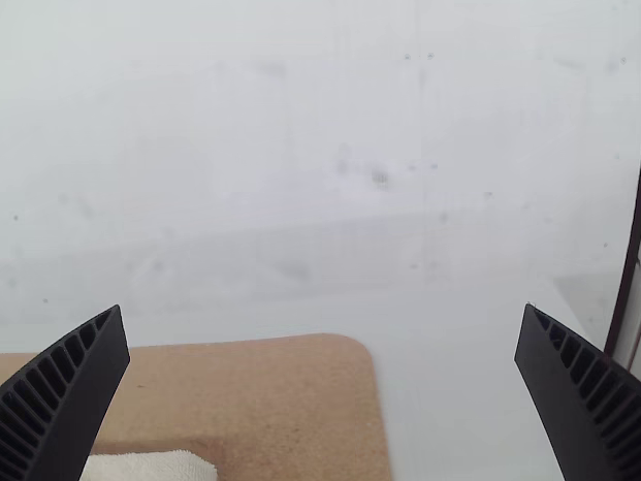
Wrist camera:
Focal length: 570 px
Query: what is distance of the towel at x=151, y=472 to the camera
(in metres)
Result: 0.29 metres
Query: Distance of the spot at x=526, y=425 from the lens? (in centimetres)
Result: 34 centimetres
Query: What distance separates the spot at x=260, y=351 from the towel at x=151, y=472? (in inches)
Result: 6 inches
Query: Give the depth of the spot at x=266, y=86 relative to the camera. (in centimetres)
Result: 69 centimetres
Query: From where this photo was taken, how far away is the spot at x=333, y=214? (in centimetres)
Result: 77 centimetres
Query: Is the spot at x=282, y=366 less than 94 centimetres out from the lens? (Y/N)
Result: Y
